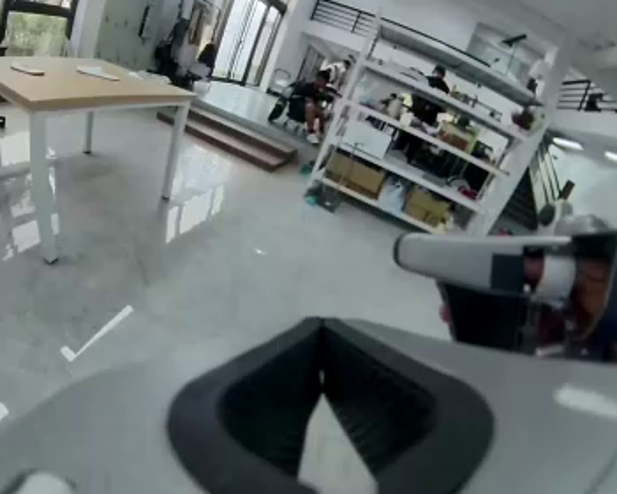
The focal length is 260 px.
Input: What depth would a depth sensor at the camera report for the surface at 547,99? Measure in cm.
Output: 177 cm
Input: What depth would a depth sensor at the camera report for the surface at 133,156? Measure in cm.
Output: 187 cm
Input: Let me know the depth of the surface at 327,284. Measure in cm.
Output: 160 cm
Input: What distance is the surface at 356,96 from the camera at? Measure in cm.
Output: 222 cm
